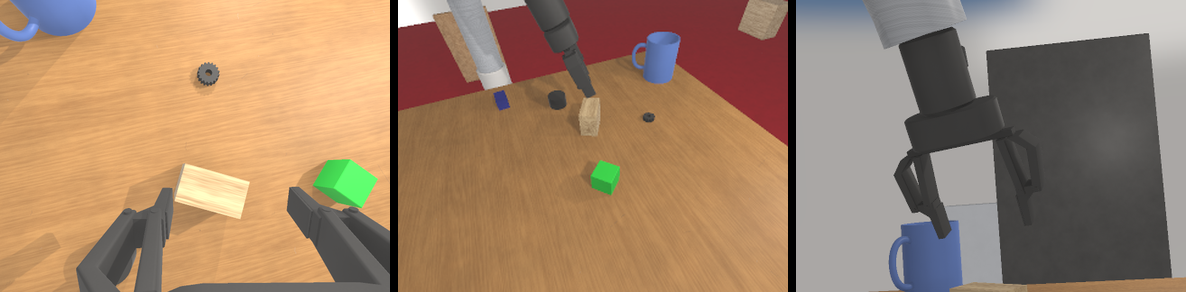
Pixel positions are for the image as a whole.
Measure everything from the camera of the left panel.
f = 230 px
Query: How far in front of the tool tip does the cube at (346,182) sit along the tool axis, ignoring sideways offset? Use a full sentence.
Result: The fingertips would come level with the cube at (346,182) after a forward move of 83 mm.
Query: Tell me the horizontal and vertical moves to align the end effector with the gear. Use a full sentence.
Result: In the plane at right angles to the fingers, the tool must move to align with the gear by 7 mm left and 94 mm up.
Query: what's the forward distance to the block at (210,191) from the fingertips along the approach axis
Use a full sentence.
Result: To be level with the block at (210,191), the gripper must still advance 51 mm.
Query: Where along the depth axis is the gear, counting from the camera? Tell me briefly.
Result: The gear appears at a camera distance of 277 mm.
